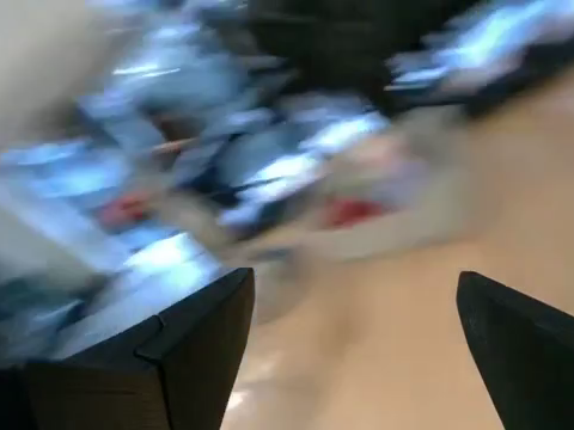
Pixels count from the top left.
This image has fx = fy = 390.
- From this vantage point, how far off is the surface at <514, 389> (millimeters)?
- 76 mm
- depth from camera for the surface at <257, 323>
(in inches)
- 22.1 in
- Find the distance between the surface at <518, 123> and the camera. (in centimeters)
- 45.7 cm
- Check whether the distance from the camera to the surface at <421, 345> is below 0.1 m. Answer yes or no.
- no
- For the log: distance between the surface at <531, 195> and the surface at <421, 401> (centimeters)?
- 22.7 cm
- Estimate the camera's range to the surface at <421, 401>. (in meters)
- 0.299 m
